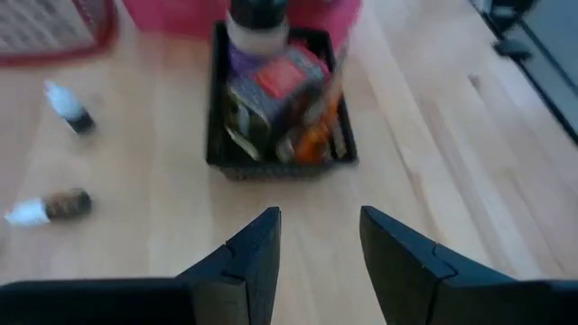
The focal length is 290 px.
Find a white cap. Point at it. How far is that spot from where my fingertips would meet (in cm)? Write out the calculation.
Where the fingertips would meet: pixel (318, 216), depth ≈ 11.0 cm
White cap: pixel (63, 100), depth ≈ 22.3 cm
Ahead = object depth - fingertip depth = 22.3 - 11.0 = 11.3 cm
Right of the fingertips ≈ -18.6 cm
Down from the fingertips ≈ -6.9 cm
Distance = √(ahead² + right² + down²) = √(11.3² + (-18.6)² + (-6.9)²) = 22.8 cm
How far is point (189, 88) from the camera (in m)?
0.294
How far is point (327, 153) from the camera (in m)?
0.249
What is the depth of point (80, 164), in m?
0.239
